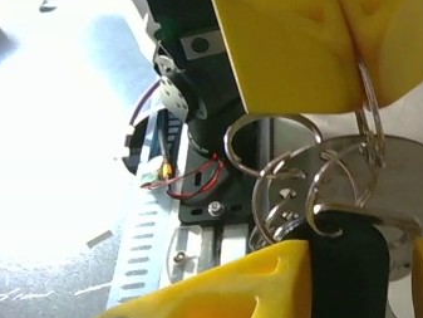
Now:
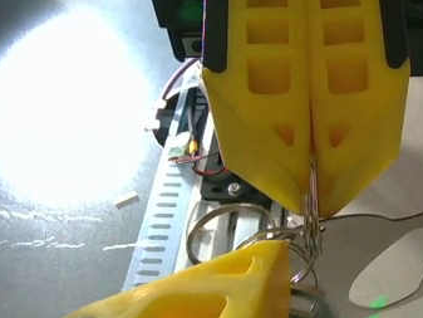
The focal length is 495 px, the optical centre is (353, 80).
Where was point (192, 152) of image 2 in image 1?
[166, 176]
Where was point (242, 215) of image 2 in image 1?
[227, 237]
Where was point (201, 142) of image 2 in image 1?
[175, 164]
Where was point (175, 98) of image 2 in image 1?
[144, 123]
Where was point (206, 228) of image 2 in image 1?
[188, 255]
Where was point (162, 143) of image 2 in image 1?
[133, 172]
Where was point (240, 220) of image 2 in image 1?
[225, 242]
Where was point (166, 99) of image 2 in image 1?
[134, 125]
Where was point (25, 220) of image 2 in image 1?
out of view
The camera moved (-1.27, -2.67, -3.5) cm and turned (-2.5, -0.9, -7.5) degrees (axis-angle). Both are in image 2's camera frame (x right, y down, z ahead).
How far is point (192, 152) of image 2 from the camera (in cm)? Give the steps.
In image 1: (166, 176)
Lens distortion: small
Without the rotation = (166, 176) rotated by (2.5, 0.9, 7.5) degrees = (167, 129)
Disparity in x = 167 - 192 = -25 px
Pixels from centre = 167 - 353 = -186 px
Depth = (focal length * move right - pixels from centre * move ahead) / disparity = (495 * (-1.27) - (-186) * (-3.5)) / (-25) = (-628.65 - 651) / (-25) = -1279.65 / (-25) = 51.2 cm
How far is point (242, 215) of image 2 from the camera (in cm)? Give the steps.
In image 1: (227, 237)
Lens distortion: small
Without the rotation = (227, 237) rotated by (2.5, 0.9, 7.5) degrees = (219, 196)
Disparity in x = 219 - 242 = -23 px
Pixels from centre = 219 - 353 = -134 px
Depth = (focal length * move right - pixels from centre * move ahead) / disparity = (495 * (-1.27) - (-134) * (-3.5)) / (-23) = (-628.65 - 469) / (-23) = -1097.65 / (-23) = 47.7 cm
